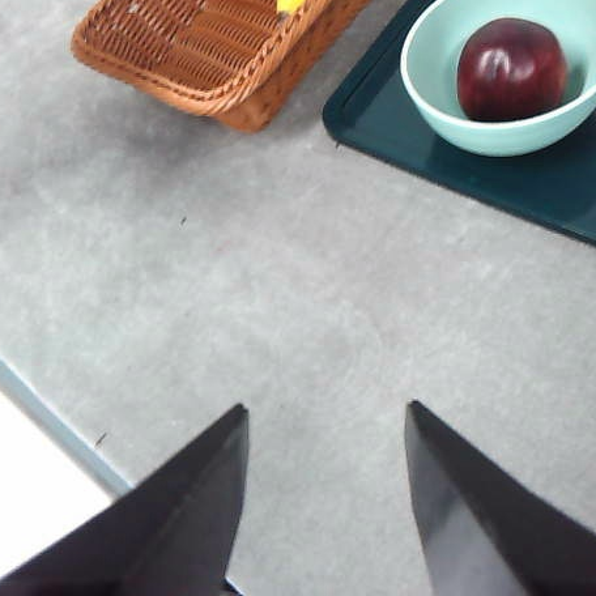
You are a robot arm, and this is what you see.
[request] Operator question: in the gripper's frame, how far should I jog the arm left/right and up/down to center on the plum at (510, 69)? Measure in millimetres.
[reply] Move 101 mm right and 63 mm up.
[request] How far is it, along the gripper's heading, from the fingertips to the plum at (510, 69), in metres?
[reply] Approximately 0.239 m.
